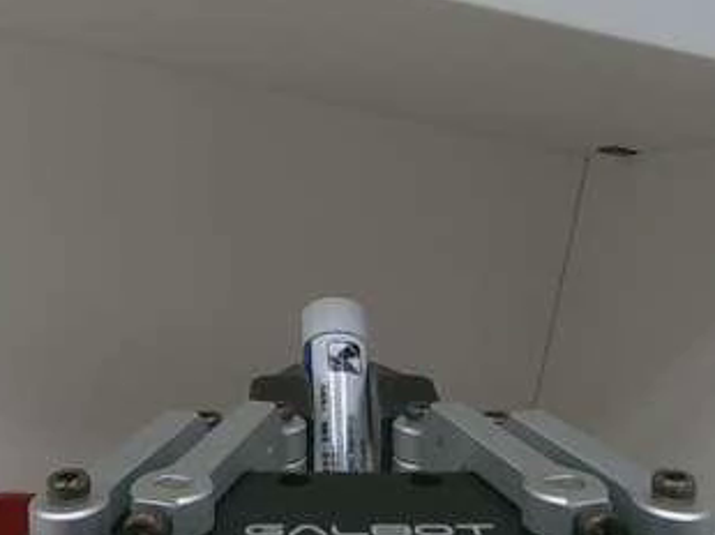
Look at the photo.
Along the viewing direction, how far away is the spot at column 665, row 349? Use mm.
328 mm, roughly.
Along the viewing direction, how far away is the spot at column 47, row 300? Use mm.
427 mm, roughly.
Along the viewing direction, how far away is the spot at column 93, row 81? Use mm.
419 mm, roughly.
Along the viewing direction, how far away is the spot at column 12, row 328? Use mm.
427 mm, roughly.
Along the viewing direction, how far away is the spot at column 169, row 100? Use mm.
423 mm, roughly.
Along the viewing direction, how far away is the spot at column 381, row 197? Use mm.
438 mm, roughly.
